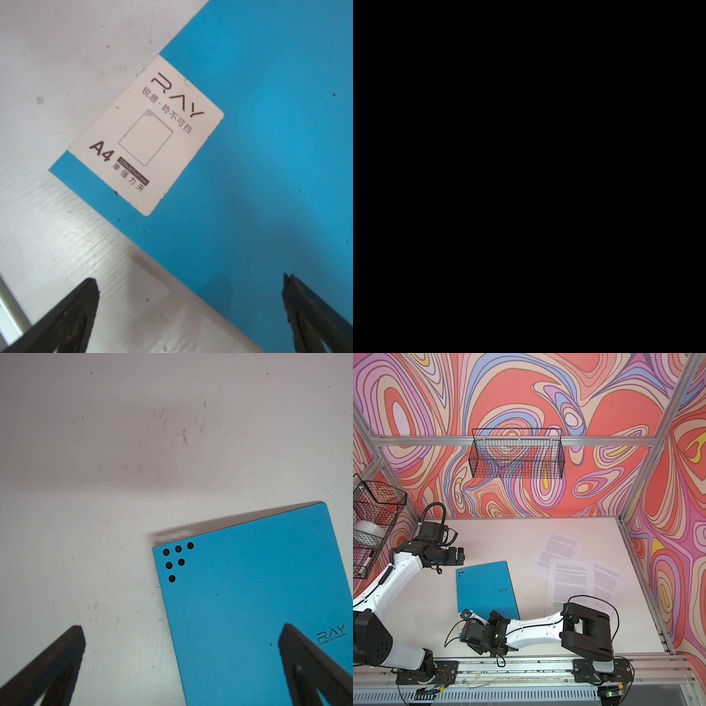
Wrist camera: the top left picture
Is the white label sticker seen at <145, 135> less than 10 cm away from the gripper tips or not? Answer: Yes.
